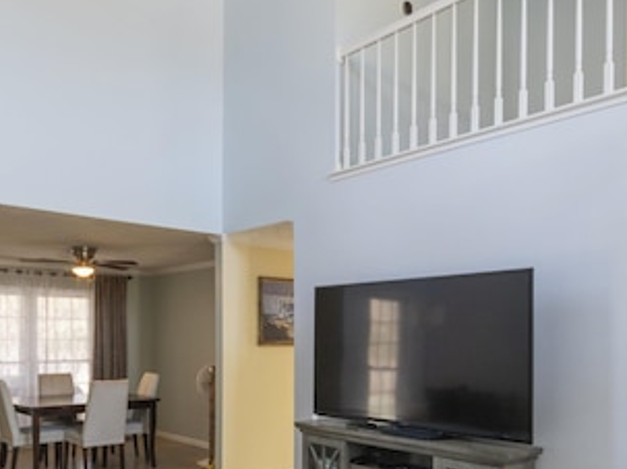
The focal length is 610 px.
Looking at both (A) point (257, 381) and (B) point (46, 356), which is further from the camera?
(B) point (46, 356)

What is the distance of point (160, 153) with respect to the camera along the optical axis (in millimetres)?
5169

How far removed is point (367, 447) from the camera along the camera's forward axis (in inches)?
152

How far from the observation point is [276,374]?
5703 mm

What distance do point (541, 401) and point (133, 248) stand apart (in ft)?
14.3

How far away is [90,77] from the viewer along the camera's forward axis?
480 cm

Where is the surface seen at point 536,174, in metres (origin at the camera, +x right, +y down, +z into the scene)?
(1.20, -0.30, 3.59)

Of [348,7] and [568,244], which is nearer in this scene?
[568,244]

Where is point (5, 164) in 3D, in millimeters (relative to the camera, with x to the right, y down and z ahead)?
(-2212, -498, 4245)

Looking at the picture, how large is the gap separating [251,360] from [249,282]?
0.73 m

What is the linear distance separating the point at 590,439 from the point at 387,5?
3584mm

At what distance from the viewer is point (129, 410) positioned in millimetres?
6054

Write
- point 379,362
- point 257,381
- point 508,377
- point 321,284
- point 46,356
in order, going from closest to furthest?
point 508,377 → point 379,362 → point 321,284 → point 257,381 → point 46,356

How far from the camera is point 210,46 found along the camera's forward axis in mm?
5688

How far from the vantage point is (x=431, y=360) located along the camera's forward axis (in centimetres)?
355

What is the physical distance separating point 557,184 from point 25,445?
20.6ft

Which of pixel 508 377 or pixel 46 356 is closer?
pixel 508 377

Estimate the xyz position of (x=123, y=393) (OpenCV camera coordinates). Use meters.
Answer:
(-1.85, 1.54, 5.60)

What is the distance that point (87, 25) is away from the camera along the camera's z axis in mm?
4851

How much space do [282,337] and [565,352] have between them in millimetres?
2947

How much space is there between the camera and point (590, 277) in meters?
3.33

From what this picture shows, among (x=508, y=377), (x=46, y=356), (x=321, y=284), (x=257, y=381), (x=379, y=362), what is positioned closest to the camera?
(x=508, y=377)

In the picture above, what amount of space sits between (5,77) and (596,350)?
417 cm
